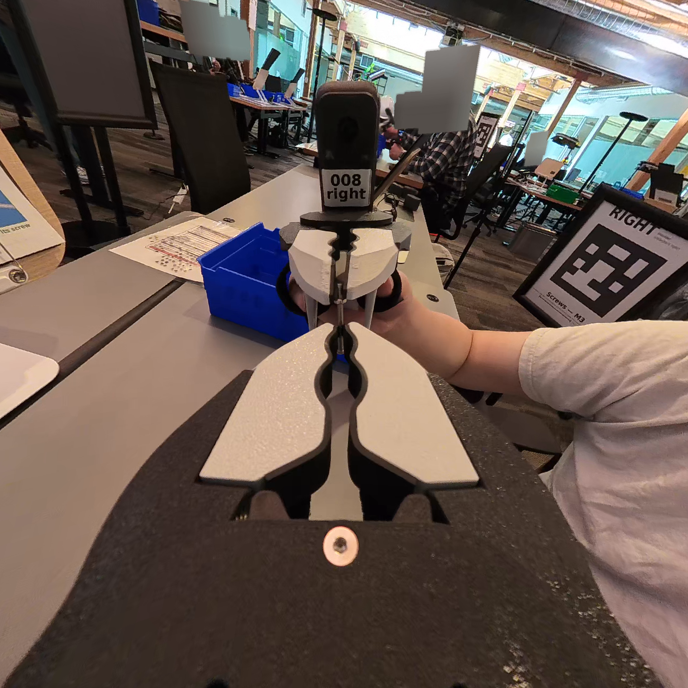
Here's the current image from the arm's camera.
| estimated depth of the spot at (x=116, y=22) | 62.4 centimetres |
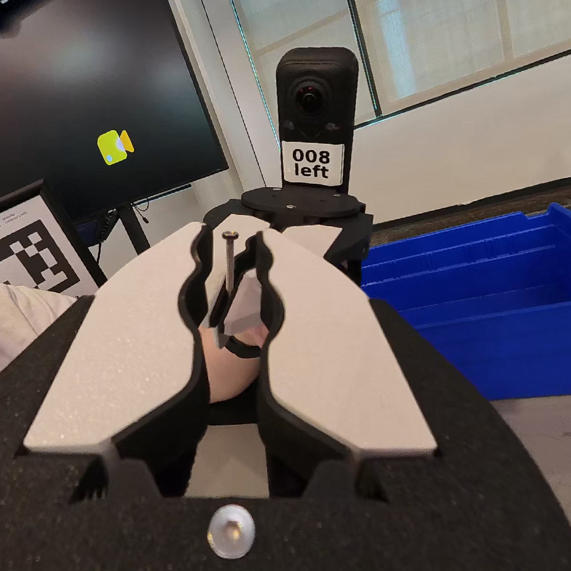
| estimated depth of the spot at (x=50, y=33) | 144.3 centimetres |
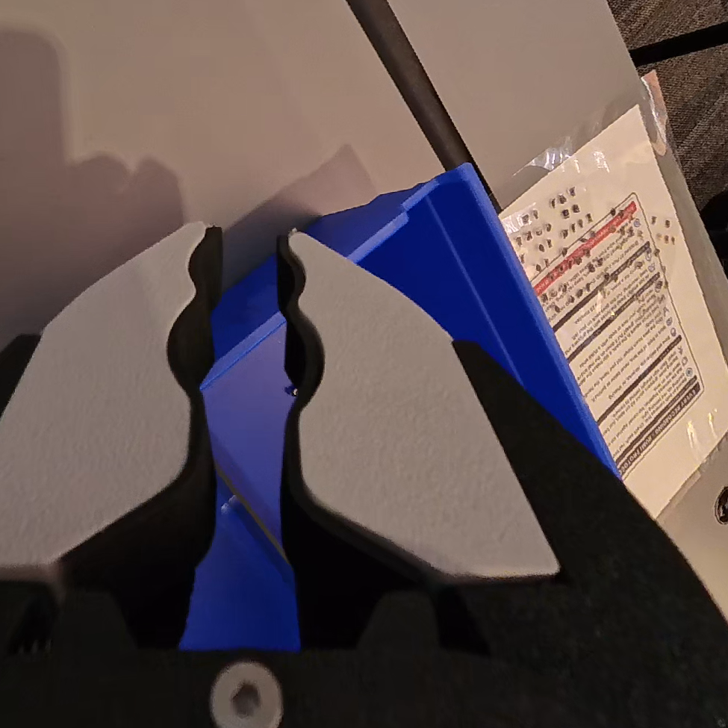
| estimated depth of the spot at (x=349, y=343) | 9.5 centimetres |
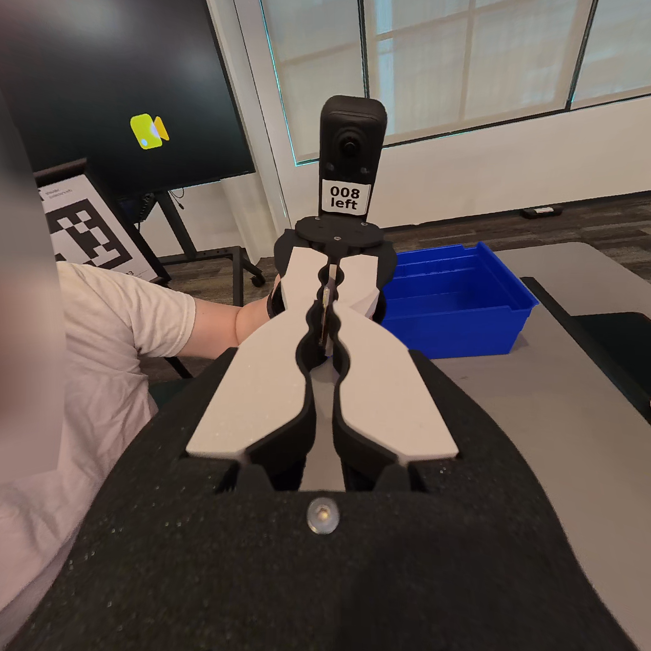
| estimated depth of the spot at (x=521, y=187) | 246.6 centimetres |
